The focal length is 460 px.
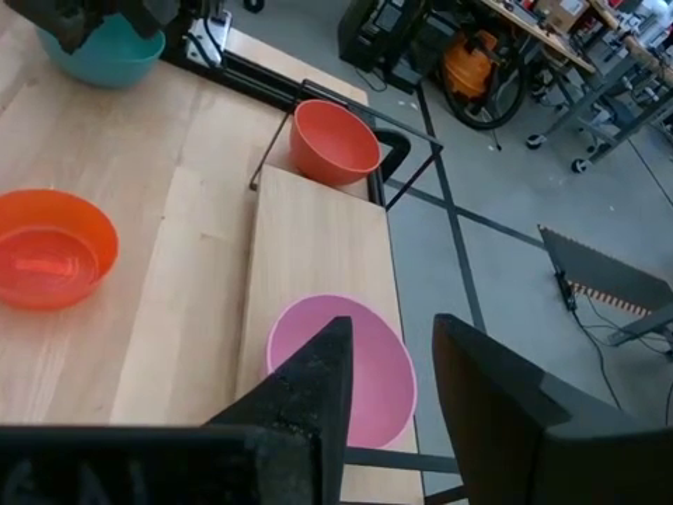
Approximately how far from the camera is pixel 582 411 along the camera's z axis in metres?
0.060

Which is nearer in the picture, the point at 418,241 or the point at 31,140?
the point at 31,140

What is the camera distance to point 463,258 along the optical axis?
228.3 centimetres

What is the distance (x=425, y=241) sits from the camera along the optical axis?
2210 millimetres

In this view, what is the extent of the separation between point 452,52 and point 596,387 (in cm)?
231.8

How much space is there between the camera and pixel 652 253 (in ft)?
11.499

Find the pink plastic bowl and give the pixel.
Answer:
(359, 368)

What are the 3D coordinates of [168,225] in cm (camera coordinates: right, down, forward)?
(-19.7, -3.2, 53.6)

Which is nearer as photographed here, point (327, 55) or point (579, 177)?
point (327, 55)

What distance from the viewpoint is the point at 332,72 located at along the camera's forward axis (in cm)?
274.4

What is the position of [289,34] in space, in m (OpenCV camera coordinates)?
(-0.284, -1.328, 2.762)

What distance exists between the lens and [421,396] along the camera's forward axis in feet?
5.425

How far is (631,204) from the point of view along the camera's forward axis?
12.924 ft

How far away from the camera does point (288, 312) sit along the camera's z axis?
40.6 centimetres

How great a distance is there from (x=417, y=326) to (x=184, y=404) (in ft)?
4.952

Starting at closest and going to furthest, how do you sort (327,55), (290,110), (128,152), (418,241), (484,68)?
(128,152)
(290,110)
(418,241)
(327,55)
(484,68)

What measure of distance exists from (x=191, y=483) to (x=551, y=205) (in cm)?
348.3

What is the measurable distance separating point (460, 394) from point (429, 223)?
229.4 centimetres
